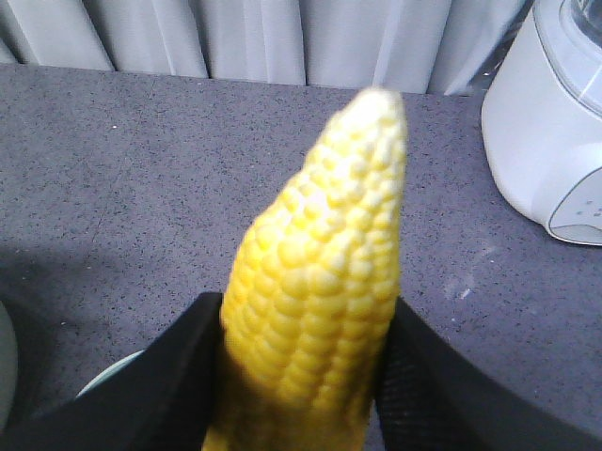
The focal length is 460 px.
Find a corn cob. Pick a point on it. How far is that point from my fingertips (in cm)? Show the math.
Where the fingertips would meet: pixel (301, 327), depth ≈ 12.0 cm
Corn cob: pixel (308, 307), depth ≈ 9.2 cm
Forward = object depth - fingertip depth = 9.2 - 12.0 = -2.8 cm
Right of the fingertips ≈ 0.1 cm
Down from the fingertips ≈ -1.1 cm
Distance = √(forward² + right² + down²) = √((-2.8)² + 0.1² + (-1.1)²) = 3.0 cm
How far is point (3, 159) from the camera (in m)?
0.527
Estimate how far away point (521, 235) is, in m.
0.470
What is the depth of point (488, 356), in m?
0.409
